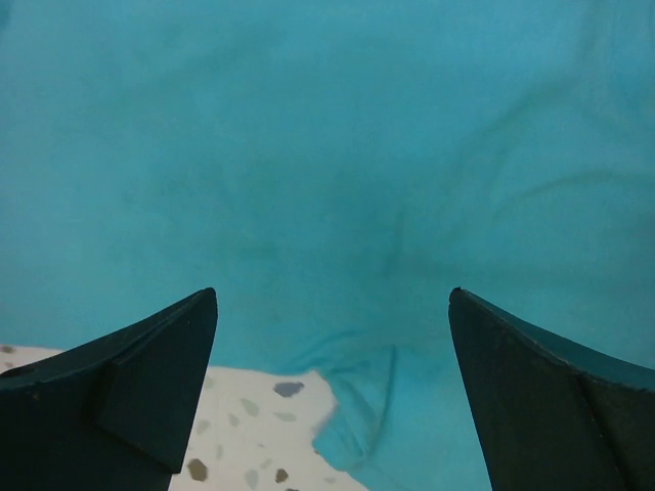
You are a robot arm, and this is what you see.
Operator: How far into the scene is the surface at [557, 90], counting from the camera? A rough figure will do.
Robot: 8 in.
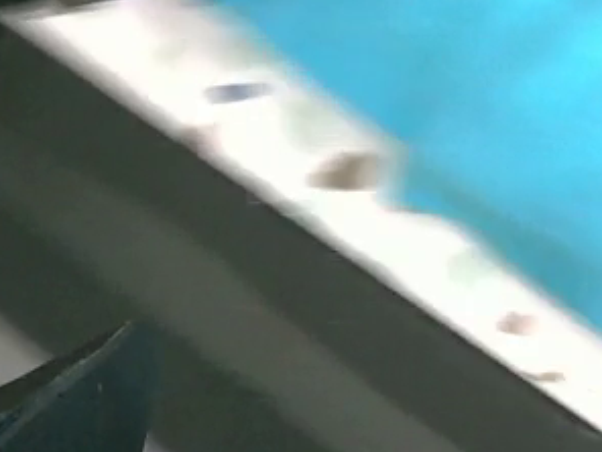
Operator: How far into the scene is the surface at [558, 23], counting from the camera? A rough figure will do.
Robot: 9 in.
